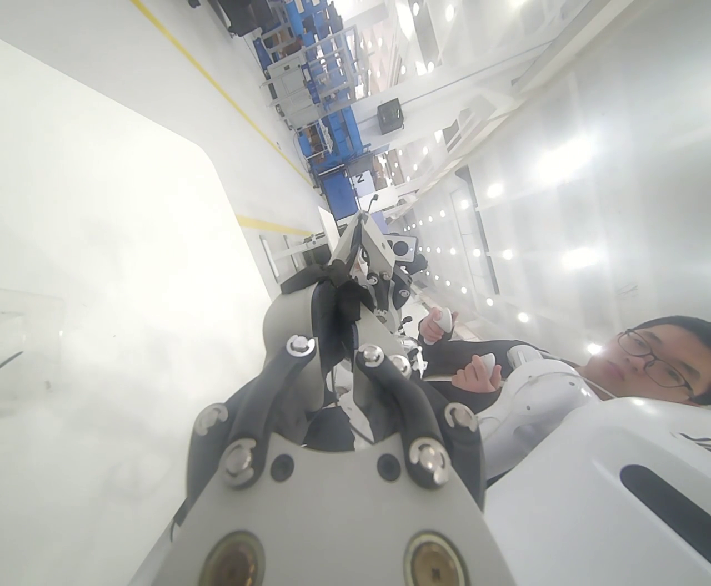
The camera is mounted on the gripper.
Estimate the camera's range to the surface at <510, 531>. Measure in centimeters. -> 23.7 cm
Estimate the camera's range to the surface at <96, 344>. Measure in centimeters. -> 28.9 cm
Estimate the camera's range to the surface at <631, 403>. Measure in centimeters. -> 26.9 cm
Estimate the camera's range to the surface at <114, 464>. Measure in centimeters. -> 26.7 cm
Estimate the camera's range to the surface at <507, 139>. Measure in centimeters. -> 453.8 cm
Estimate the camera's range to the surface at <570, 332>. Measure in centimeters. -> 431.0 cm
